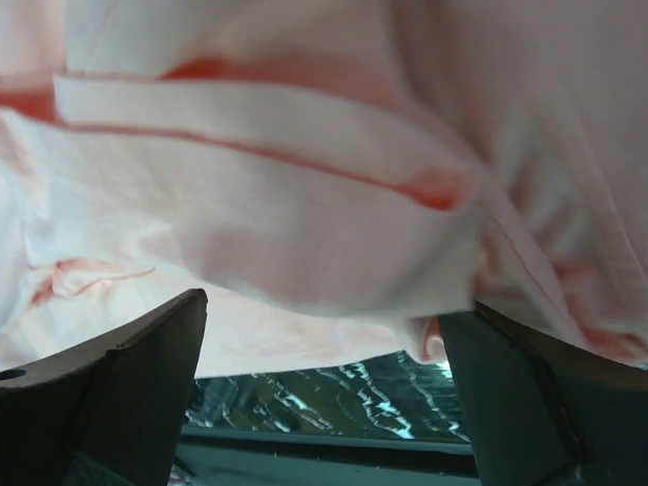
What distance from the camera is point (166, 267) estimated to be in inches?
6.29

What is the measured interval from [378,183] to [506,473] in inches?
3.07

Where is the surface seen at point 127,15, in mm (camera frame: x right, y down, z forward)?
(-52, -60, 108)

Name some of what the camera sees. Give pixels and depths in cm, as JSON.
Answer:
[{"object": "shirt", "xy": [270, 199], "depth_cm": 12.5}]

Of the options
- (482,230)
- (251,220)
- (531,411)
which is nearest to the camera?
(531,411)

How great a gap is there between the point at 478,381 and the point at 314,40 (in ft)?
0.33

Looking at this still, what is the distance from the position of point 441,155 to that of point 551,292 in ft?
0.17

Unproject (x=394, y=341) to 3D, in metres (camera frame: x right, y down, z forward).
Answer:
(0.030, 0.042, 0.172)

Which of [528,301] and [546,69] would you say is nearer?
[546,69]

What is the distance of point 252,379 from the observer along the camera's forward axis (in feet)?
0.86

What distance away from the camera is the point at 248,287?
140 mm

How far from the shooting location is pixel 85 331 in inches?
10.70

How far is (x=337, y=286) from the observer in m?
0.12

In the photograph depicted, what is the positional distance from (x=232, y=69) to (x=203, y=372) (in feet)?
0.67

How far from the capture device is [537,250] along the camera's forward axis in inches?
4.49

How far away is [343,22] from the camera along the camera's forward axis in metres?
0.10

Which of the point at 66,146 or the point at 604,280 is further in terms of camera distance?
the point at 66,146

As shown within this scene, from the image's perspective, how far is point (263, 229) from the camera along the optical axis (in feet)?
0.43
